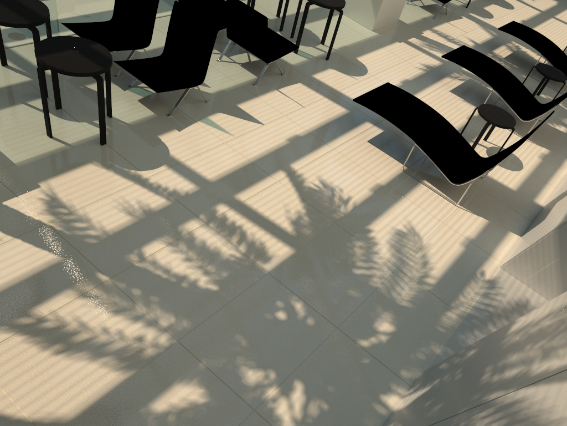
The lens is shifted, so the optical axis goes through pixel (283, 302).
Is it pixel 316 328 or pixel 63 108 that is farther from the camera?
pixel 63 108

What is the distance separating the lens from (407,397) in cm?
391

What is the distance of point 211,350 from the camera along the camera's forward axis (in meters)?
3.83

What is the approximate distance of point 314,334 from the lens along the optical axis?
419 centimetres

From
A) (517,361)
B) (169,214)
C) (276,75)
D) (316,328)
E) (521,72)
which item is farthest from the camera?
(521,72)

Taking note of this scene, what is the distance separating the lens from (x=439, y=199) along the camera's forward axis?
19.5ft

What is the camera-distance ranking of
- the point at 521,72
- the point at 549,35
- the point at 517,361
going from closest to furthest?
1. the point at 517,361
2. the point at 521,72
3. the point at 549,35

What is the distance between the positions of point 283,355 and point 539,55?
10035mm

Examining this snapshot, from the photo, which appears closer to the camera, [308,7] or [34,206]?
[34,206]

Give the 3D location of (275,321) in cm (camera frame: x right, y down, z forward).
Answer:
(-7, 16, 417)

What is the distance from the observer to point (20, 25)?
4678 mm

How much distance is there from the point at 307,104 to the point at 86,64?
3.06 metres

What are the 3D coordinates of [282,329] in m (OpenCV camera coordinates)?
(-0.01, 0.23, 4.13)

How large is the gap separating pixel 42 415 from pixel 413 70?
7808 millimetres

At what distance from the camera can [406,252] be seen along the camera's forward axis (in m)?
5.17

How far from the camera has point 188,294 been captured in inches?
162

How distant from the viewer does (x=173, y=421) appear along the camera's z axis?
3407 millimetres

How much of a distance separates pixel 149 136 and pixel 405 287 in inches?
126

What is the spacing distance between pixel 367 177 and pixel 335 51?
3244mm

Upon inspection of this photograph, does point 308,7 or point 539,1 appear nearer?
point 308,7

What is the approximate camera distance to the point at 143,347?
371 cm

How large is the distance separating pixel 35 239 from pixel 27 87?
7.65ft

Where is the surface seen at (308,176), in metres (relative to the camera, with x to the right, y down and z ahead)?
(0.29, -1.46, 5.58)
